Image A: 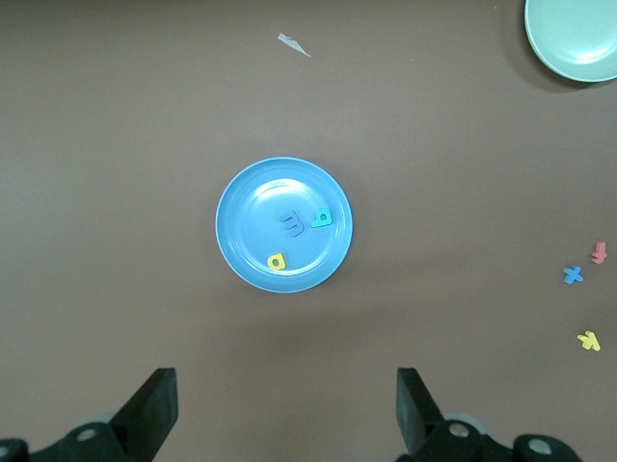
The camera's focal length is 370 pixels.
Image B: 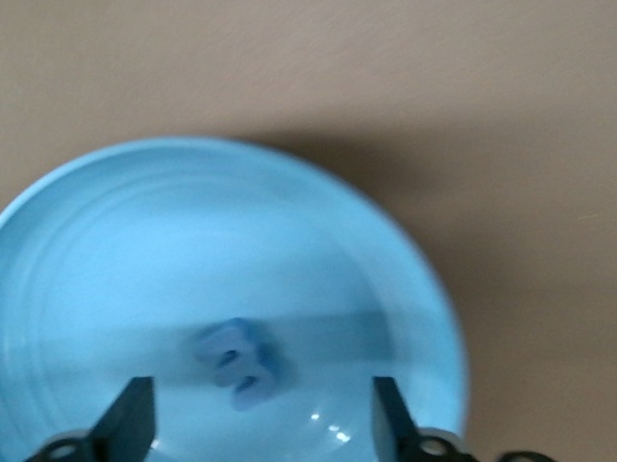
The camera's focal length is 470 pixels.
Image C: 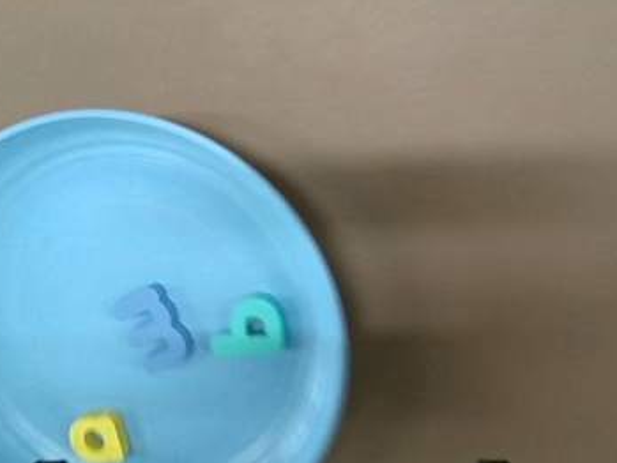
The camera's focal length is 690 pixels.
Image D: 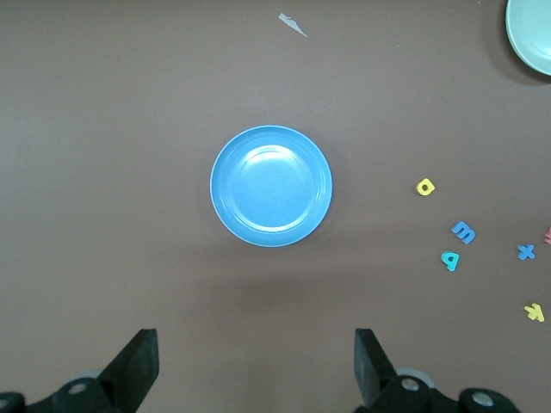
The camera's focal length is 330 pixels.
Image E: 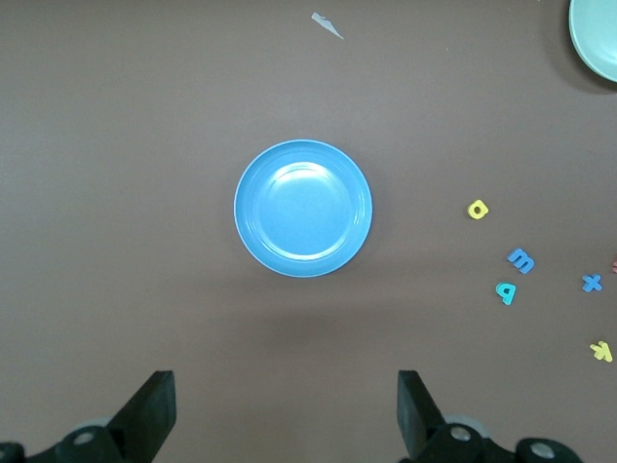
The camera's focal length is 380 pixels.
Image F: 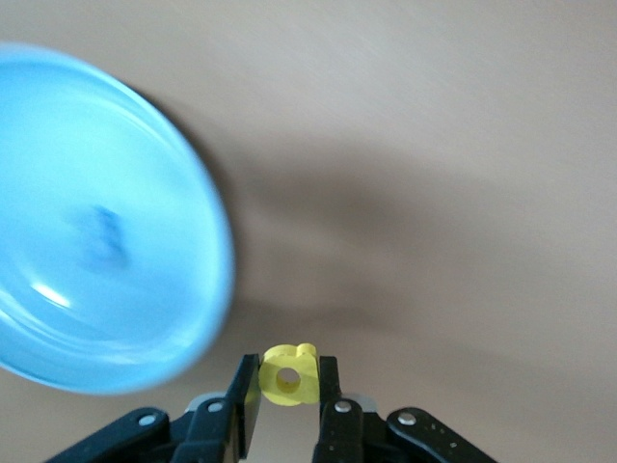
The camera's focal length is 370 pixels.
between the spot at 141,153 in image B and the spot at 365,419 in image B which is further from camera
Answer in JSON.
{"estimate": "spot at 365,419 in image B"}
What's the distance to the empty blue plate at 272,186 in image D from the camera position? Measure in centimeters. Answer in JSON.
{"estimate_cm": 55.9}
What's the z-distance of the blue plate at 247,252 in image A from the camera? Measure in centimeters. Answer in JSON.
{"estimate_cm": 56.0}
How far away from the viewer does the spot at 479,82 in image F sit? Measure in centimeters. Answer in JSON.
{"estimate_cm": 18.6}
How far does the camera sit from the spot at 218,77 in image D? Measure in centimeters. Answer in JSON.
{"estimate_cm": 54.4}
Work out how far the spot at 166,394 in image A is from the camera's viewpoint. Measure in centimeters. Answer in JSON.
{"estimate_cm": 14.0}
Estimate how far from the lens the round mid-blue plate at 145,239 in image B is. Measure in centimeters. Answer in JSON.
{"estimate_cm": 18.2}
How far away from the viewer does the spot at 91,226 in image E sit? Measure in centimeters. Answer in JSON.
{"estimate_cm": 57.8}
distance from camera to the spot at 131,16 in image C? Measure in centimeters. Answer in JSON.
{"estimate_cm": 28.0}
